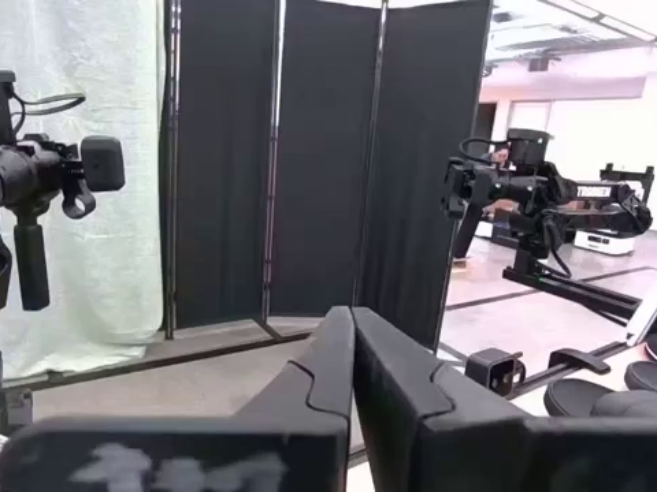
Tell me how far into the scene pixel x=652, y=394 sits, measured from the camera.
~0.41 m

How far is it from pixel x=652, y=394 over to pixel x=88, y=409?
~1.81 m

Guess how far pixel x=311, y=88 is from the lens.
~2.37 m

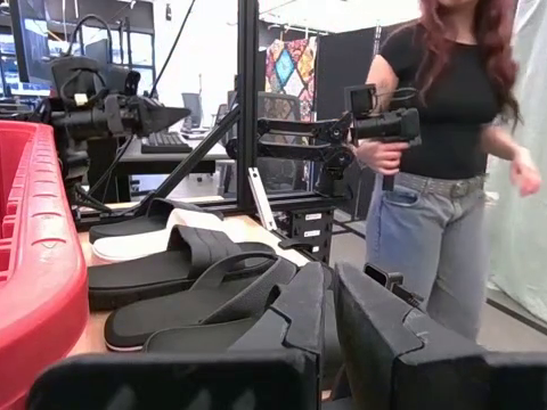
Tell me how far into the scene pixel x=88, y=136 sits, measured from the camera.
~0.63 m

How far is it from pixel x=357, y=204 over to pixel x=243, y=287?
~3.14 m

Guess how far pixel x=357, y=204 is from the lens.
~3.49 m

